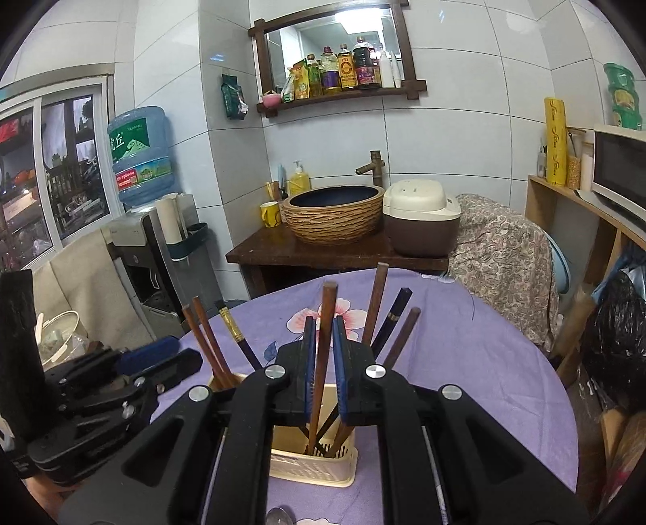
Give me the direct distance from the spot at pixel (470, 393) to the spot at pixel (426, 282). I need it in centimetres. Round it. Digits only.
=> 30
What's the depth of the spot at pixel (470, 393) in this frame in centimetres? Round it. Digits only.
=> 29
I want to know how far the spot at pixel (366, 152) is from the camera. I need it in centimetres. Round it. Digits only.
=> 103
